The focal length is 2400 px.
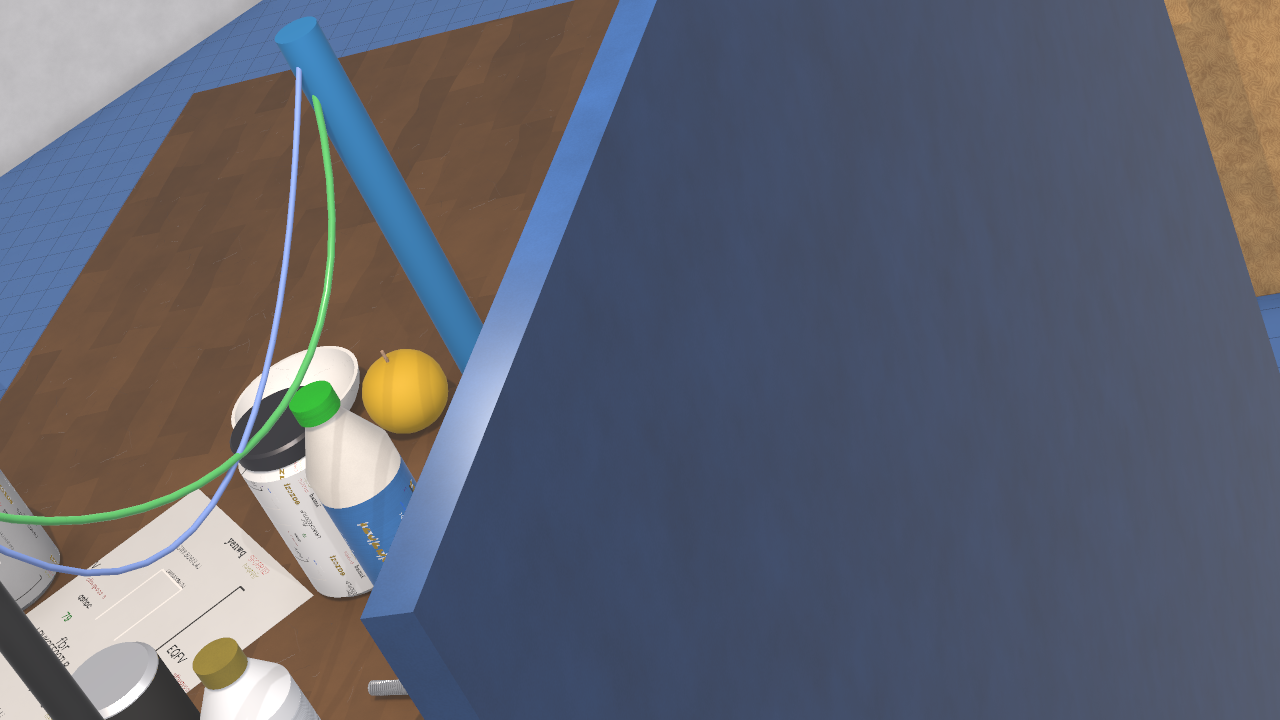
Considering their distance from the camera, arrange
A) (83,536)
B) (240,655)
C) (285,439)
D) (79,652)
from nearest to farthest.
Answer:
(240,655) → (285,439) → (79,652) → (83,536)

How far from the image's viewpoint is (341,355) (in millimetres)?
1836

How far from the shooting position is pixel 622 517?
36.45 inches

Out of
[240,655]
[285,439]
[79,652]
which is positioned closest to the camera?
[240,655]

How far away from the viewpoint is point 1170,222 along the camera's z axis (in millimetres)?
1970

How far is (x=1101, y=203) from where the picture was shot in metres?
1.753

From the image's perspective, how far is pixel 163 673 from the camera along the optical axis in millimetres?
1460

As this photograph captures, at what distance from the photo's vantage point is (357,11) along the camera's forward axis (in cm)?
406.8

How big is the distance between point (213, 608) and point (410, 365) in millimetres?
222

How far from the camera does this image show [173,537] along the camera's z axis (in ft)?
5.843

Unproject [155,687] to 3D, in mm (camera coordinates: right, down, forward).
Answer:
(-293, 198, 1449)

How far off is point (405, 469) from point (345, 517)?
50 millimetres

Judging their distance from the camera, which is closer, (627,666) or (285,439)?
(627,666)

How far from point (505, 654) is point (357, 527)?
733 mm

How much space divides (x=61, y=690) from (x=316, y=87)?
1.196ft

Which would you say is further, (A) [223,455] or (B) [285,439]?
(A) [223,455]

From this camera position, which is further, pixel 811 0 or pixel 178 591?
pixel 178 591

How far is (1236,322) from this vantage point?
2.169m

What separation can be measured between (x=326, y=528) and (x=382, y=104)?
705 millimetres

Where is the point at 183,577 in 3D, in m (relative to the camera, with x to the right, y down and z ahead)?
(-0.330, 0.157, 1.735)

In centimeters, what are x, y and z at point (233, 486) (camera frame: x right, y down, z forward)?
(-30.6, 9.5, 180.3)

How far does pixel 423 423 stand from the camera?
5.715 ft

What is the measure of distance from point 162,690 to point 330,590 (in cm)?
19.8
